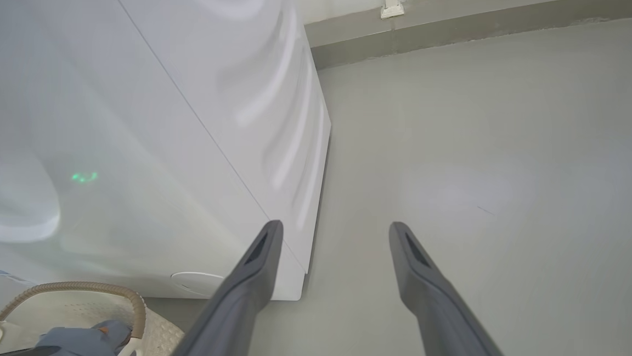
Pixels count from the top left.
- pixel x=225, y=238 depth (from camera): 25.1 cm
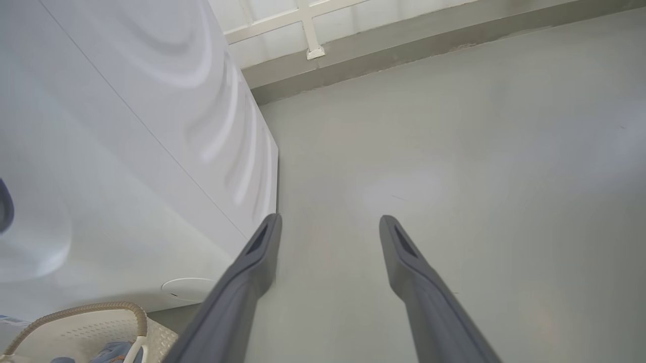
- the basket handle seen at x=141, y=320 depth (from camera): 33.9 cm
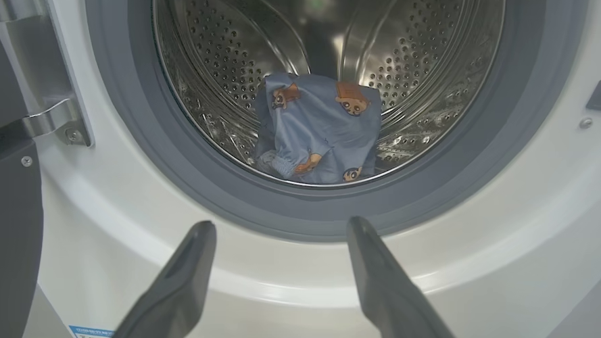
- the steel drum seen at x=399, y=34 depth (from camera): 57.2 cm
